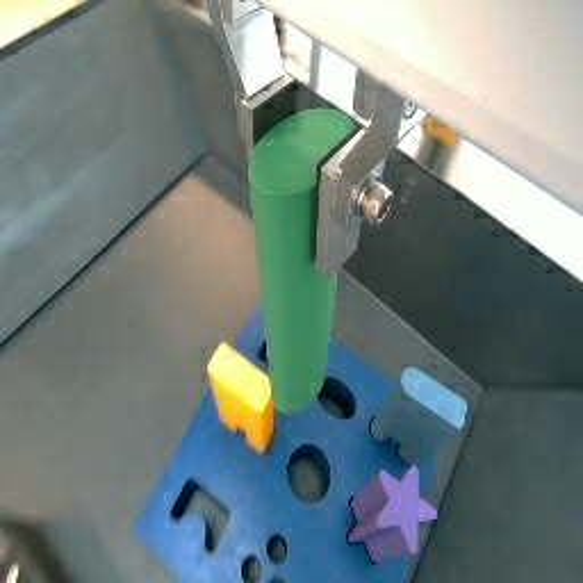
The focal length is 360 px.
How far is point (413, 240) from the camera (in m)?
0.431
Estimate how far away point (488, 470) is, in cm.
38.2
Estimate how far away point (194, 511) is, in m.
0.370
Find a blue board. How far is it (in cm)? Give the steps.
Pixel: (256, 493)
Edge pixels: (169, 463), (401, 463)
Apparent size = 401 - 169 = 232 px
Physical size ≈ 23.3 cm
Depth = focal length × physical size / apparent size = 360 × 23.3 / 232 = 36.2 cm
